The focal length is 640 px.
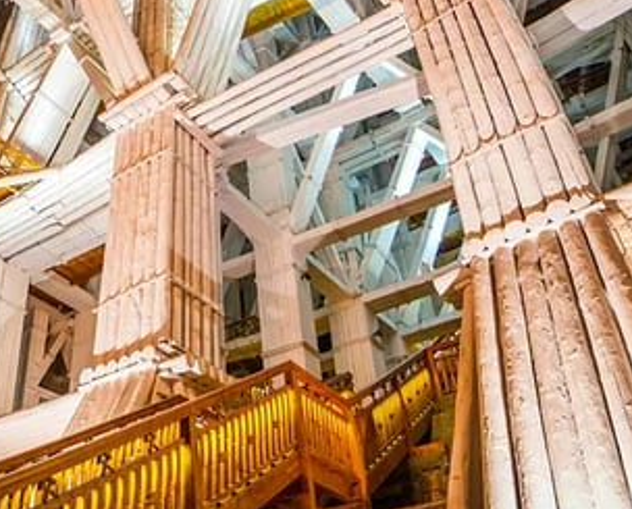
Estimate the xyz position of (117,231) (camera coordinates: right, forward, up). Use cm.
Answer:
(-225, 724, 30)

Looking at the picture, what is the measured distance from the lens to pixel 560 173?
15.4 feet

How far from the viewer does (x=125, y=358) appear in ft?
20.4

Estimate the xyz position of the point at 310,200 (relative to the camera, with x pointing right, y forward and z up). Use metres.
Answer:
(-0.10, 11.23, 1.02)

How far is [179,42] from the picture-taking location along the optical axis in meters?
8.16

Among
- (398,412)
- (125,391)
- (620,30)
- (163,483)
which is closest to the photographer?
(163,483)

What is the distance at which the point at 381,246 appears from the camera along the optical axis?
1297 cm

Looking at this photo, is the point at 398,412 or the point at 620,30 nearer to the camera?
the point at 398,412

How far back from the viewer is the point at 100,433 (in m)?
3.80

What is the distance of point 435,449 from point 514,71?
3.86 meters

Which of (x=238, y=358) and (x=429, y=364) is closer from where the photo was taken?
(x=429, y=364)

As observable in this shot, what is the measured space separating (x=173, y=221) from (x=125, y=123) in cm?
181

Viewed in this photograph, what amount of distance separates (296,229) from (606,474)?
800 cm

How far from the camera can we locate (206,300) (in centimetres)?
691

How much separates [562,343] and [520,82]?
232cm

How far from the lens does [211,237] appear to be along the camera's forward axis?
7398 mm

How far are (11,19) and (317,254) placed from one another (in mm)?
7659

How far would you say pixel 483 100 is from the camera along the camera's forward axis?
210 inches

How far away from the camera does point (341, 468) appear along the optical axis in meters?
5.70

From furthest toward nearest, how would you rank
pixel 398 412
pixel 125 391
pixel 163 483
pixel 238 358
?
pixel 238 358 > pixel 398 412 > pixel 125 391 > pixel 163 483

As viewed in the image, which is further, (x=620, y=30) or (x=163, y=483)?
(x=620, y=30)

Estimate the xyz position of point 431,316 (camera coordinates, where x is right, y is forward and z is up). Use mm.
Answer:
(2685, 15464, -1337)

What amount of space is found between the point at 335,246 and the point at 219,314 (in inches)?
223
